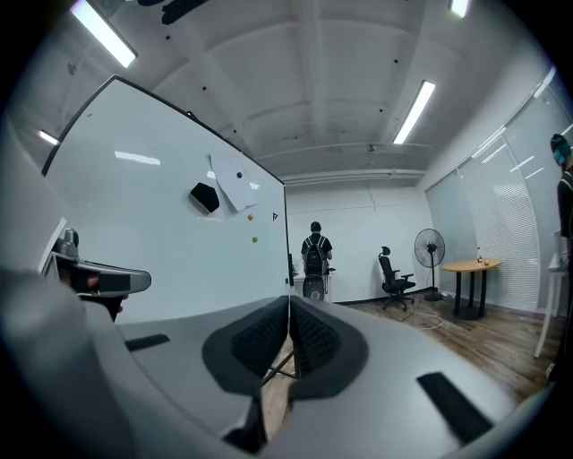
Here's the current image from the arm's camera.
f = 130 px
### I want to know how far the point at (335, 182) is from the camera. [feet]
10.8

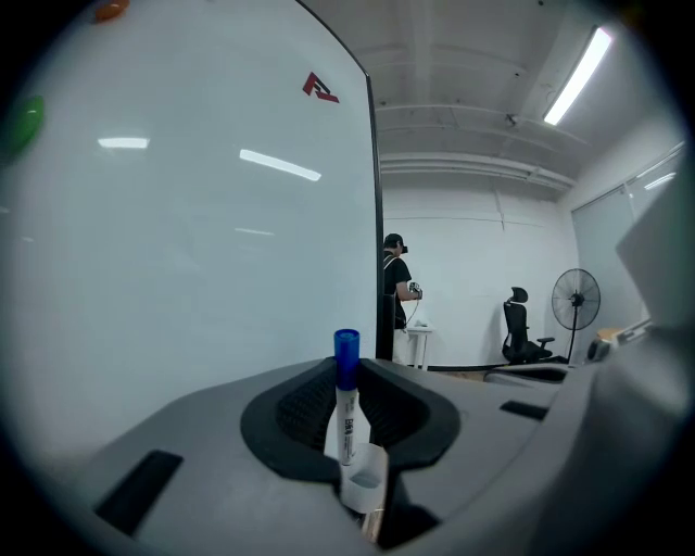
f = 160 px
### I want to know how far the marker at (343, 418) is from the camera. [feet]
0.3

